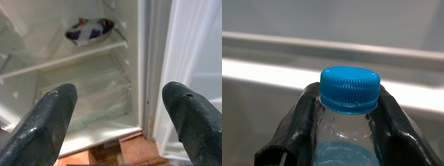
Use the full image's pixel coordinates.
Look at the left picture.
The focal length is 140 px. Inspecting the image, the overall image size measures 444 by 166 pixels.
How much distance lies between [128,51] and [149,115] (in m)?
0.23

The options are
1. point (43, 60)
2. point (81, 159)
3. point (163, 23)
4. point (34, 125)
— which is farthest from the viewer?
point (81, 159)

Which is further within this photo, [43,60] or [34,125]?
[43,60]

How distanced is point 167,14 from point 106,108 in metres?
0.49

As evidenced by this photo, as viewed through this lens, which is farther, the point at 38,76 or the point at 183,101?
the point at 38,76

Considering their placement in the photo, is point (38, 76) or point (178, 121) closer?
point (178, 121)

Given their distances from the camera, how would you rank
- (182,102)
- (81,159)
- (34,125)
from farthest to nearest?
(81,159), (182,102), (34,125)

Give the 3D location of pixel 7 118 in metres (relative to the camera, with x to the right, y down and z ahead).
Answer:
(-0.303, 0.104, 0.417)

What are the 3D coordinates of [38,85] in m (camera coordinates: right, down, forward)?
(-0.331, 0.010, 0.644)

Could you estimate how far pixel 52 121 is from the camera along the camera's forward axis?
64 millimetres

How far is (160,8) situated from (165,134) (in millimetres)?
311

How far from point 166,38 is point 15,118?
48.2 cm

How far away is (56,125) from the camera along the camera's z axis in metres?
0.07

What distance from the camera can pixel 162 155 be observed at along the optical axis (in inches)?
19.50

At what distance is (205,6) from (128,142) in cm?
62.5

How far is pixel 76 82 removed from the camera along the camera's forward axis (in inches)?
25.59

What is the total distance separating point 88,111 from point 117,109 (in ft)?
0.44

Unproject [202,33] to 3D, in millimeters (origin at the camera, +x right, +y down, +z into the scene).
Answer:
(116, -63, 179)

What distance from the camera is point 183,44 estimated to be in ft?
0.67

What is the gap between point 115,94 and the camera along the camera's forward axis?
579 millimetres

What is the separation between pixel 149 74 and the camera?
1.210 feet

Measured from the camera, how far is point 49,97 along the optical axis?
72 millimetres

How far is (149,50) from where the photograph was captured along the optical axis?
319mm
